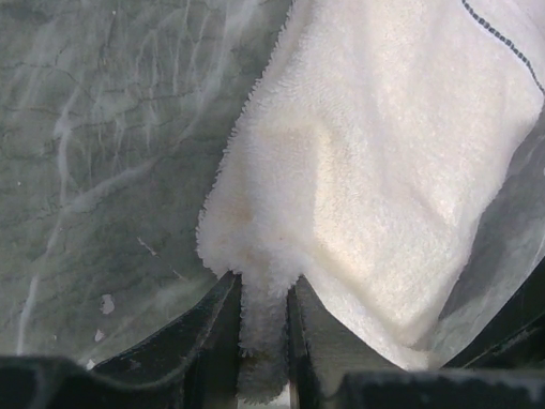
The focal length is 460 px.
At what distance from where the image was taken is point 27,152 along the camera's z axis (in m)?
0.13

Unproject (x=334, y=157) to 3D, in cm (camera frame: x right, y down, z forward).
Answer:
(2.2, -1.6, 16.0)

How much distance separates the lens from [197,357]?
7.8 centimetres

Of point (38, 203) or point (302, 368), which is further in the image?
point (38, 203)

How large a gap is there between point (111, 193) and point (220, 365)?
0.261ft

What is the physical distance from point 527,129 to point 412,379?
218 mm

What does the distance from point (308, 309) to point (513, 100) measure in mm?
153

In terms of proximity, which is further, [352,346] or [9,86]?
[9,86]

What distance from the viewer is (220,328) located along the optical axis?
94 millimetres

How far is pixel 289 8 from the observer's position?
0.16 metres

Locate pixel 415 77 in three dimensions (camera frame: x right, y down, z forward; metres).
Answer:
(0.053, -0.047, 0.172)

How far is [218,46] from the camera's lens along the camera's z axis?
149mm

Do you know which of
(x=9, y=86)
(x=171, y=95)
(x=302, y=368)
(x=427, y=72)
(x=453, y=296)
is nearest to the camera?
(x=302, y=368)

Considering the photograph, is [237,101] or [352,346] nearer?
[352,346]

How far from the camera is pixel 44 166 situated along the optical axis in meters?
0.13

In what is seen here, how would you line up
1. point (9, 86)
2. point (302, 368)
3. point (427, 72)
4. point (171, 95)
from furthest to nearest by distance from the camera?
point (427, 72)
point (171, 95)
point (9, 86)
point (302, 368)

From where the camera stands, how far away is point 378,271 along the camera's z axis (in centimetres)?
18.2

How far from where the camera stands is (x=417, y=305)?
20.1 centimetres

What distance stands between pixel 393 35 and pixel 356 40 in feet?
0.05

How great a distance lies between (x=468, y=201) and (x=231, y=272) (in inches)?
4.65

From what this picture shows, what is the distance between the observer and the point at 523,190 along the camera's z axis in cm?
27.2

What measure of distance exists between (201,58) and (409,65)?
75mm

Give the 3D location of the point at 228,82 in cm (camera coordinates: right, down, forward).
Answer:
(-1.4, -4.0, 15.4)
